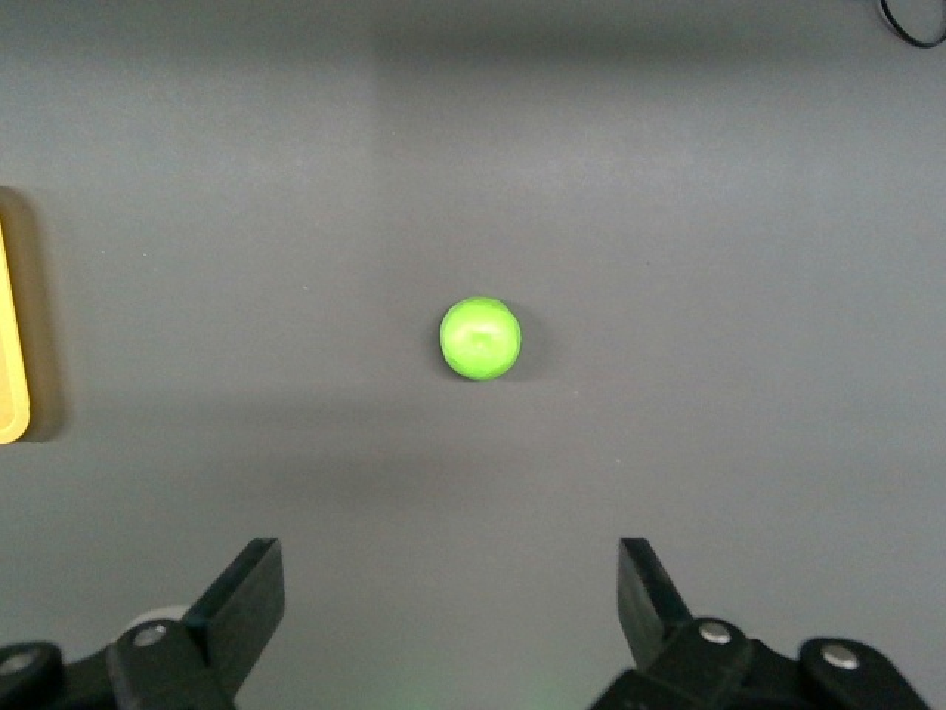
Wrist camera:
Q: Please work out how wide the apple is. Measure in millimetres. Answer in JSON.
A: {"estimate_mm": 76}
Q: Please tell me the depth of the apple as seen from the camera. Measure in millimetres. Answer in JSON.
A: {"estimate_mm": 513}
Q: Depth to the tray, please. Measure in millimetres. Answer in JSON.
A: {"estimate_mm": 575}
